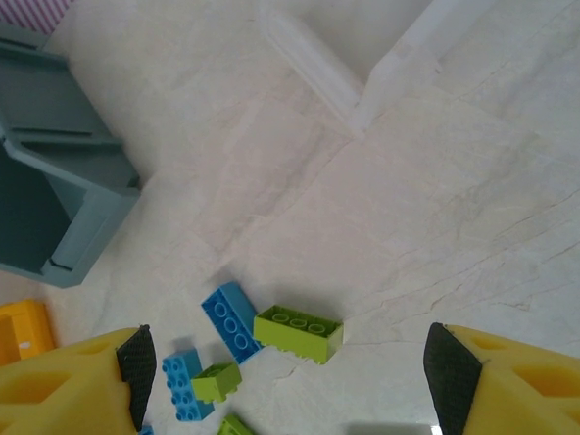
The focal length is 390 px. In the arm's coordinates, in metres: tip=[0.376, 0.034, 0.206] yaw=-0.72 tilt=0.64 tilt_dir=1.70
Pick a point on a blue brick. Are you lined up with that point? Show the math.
Blue brick: at (231, 320)
Where the gripper would land if it went straight down: (428, 238)
Offset right in the image: about -0.159 m
Offset up in the image: about -0.080 m
Image right, in the arm's axes = (cos(yaw), sin(yaw)) = (cos(-0.72), sin(-0.72)) = (0.752, -0.659)
Image up, in the arm's axes = (-sin(yaw), cos(yaw)) = (0.659, 0.752)
Move = offset right * image right + offset up * image up = -0.159 * (0.752, -0.659) + (-0.080) * (0.659, 0.752) = (-0.172, 0.045) m
Goal = tip + move = (0.376, 0.034) + (-0.172, 0.045) = (0.204, 0.079) m
Distance to move = sqrt((-0.172)^2 + 0.045^2) = 0.178 m
Lined up (within 0.02 m)? 0.178 >= 0.02, so no
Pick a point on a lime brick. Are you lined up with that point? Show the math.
Lime brick: at (299, 332)
Where the gripper would land if it went straight down: (428, 238)
Offset right in the image: about -0.086 m
Offset up in the image: about -0.072 m
Image right, in the arm's axes = (cos(yaw), sin(yaw)) = (cos(-0.72), sin(-0.72)) = (0.752, -0.659)
Image up, in the arm's axes = (-sin(yaw), cos(yaw)) = (0.659, 0.752)
Move = offset right * image right + offset up * image up = -0.086 * (0.752, -0.659) + (-0.072) * (0.659, 0.752) = (-0.112, 0.003) m
Goal = tip + move = (0.376, 0.034) + (-0.112, 0.003) = (0.264, 0.037) m
Distance to move = sqrt((-0.112)^2 + 0.003^2) = 0.112 m
Lined up (within 0.02 m)? 0.112 >= 0.02, so no
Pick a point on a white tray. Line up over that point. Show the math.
White tray: at (414, 48)
Where the gripper would land if it went straight down: (428, 238)
Offset right in the image: about 0.006 m, after correcting for the viewing angle (in raw pixels, the point is left of the landing spot)
Offset up in the image: about 0.104 m
Image right, in the arm's axes = (cos(yaw), sin(yaw)) = (cos(-0.72), sin(-0.72)) = (0.752, -0.659)
Image up, in the arm's axes = (-sin(yaw), cos(yaw)) = (0.659, 0.752)
Move = offset right * image right + offset up * image up = 0.006 * (0.752, -0.659) + 0.104 * (0.659, 0.752) = (0.073, 0.074) m
Goal = tip + move = (0.376, 0.034) + (0.073, 0.074) = (0.449, 0.108) m
Distance to move = sqrt(0.073^2 + 0.074^2) = 0.104 m
Lined up to begin with (within 0.02 m)? 0.104 >= 0.02, so no
